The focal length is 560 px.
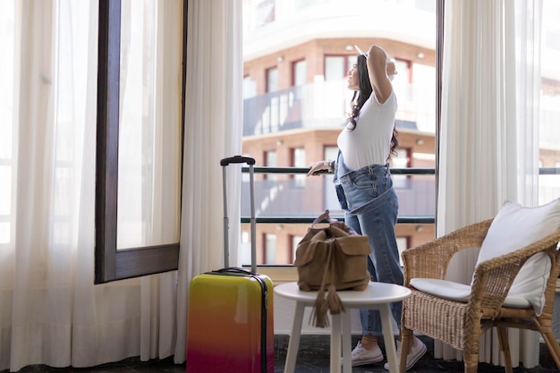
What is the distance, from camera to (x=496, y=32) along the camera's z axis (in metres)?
2.88

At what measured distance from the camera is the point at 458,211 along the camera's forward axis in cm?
292

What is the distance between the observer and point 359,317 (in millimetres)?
3162

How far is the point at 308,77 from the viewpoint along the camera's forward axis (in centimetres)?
1292

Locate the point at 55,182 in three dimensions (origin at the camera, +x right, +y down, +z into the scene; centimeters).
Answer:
(-110, -2, 274)

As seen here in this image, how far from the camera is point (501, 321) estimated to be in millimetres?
2303

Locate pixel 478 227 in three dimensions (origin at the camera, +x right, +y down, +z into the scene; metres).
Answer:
(0.96, 0.20, 2.72)

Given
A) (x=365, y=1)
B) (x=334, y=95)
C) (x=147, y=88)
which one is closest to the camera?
(x=147, y=88)

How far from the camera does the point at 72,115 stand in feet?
9.12

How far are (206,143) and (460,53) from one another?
1.42 metres

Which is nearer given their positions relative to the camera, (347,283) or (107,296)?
(347,283)

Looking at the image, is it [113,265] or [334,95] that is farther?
[334,95]

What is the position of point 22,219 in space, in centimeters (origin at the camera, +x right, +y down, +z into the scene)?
(-123, 16, 267)

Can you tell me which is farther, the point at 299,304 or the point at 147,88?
the point at 147,88

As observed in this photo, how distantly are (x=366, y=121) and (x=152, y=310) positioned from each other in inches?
58.6

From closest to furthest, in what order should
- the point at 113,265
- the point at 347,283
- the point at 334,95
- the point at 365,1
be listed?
the point at 347,283 → the point at 113,265 → the point at 365,1 → the point at 334,95

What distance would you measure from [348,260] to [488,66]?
5.57 ft

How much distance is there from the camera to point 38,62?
2.73m

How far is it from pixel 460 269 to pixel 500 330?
0.42 m

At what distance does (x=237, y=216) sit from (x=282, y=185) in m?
8.31

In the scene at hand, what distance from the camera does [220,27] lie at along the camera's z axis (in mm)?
3018

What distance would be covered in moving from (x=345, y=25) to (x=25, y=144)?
921 centimetres

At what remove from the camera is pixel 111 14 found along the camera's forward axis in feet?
7.72
